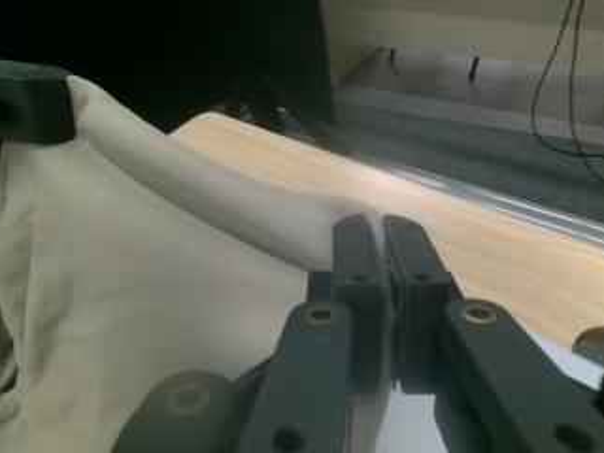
distance camera to the fabric near (153,284) ... 0.161 m.
the point at (514,136) depth (from camera) ... 1.343 m.
how much farther the point at (412,63) is than the point at (340,240) ... 1.741 m.
